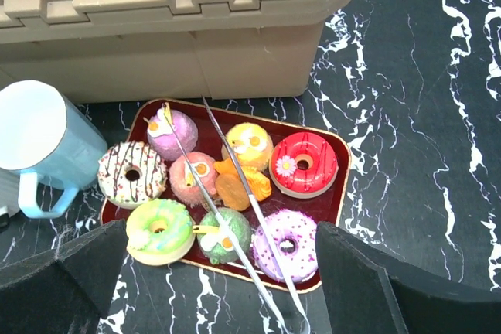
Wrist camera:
Are my jaws positioned on the left of the green donut at 158,228? True or false?
false

For a robot that picked up the green donut at 158,228, which way would it carry it to reach the red donut at 304,162, left or right in the frame?
right

Determine if the green donut at 158,228 sits right or left of the tray at 339,192 in the picture.
left

Which side of the image should the chocolate sprinkled donut at 133,174 move toward to become horizontally centred?
right

The direction from the red donut at 304,162 to the green donut at 158,228 in the image: down or up?
down

To get the green donut at 158,228 to the chocolate sprinkled donut at 133,174, which way does it have to go in the frame: down or up?
up

